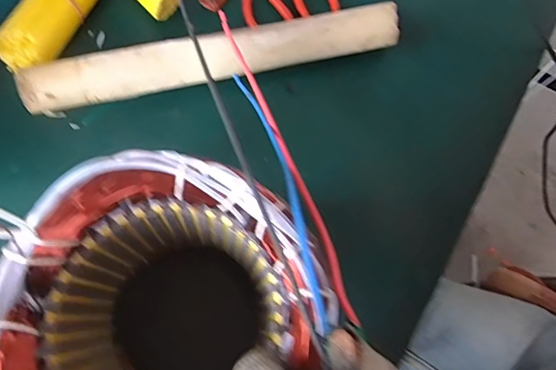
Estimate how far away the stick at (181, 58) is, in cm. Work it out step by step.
Edges: (18, 92), (399, 22)
Physical size: about 34.8 cm
Size in pixels = sqrt((399 - 18)^2 + (92 - 22)^2) = 387 px
Focal length: about 430 px
Distance = focal length * physical size / size in pixels = 430 * 34.8 / 387 = 38.7 cm
